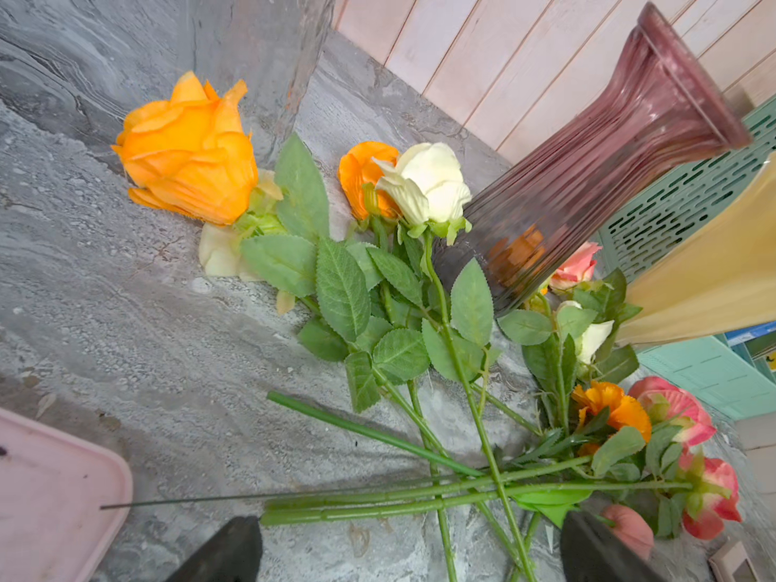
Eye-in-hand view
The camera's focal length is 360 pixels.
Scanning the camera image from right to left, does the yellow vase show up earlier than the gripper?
yes

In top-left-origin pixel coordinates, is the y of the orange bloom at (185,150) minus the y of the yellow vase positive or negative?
negative

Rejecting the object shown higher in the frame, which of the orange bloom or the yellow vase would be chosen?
the yellow vase

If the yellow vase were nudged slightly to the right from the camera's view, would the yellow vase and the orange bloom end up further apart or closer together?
further apart

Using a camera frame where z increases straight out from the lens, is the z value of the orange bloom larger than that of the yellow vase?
no

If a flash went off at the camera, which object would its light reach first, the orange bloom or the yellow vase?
the orange bloom

